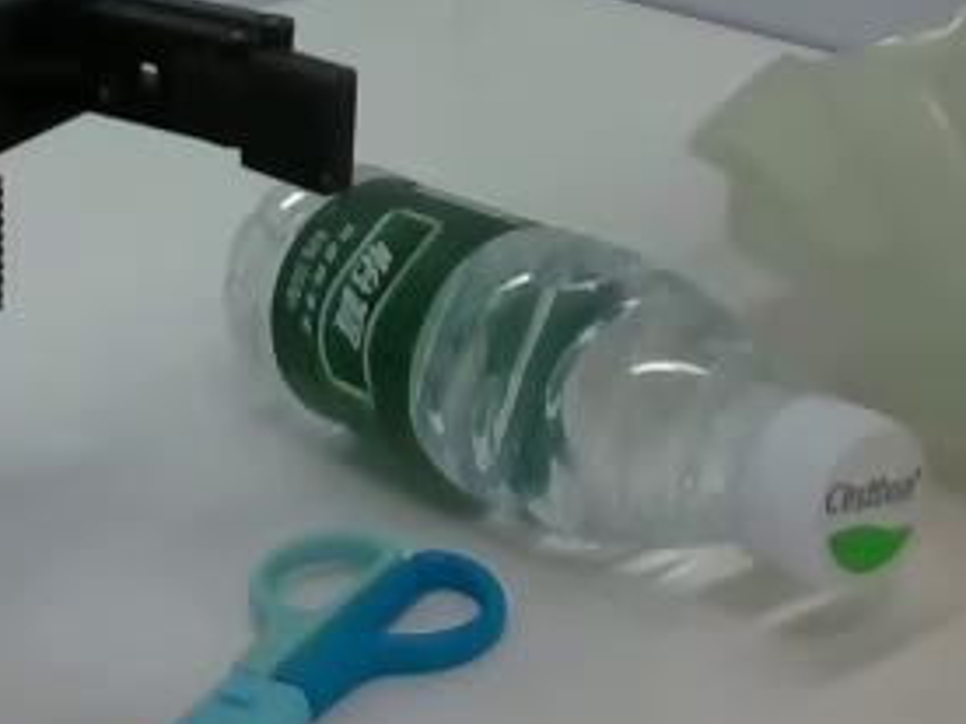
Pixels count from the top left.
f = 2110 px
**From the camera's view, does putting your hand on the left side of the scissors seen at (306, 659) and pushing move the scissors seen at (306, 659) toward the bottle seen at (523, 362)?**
Yes

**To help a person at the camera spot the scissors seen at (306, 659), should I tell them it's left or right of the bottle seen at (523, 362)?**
Left

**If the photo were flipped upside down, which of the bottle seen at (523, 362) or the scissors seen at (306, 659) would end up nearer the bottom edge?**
The bottle

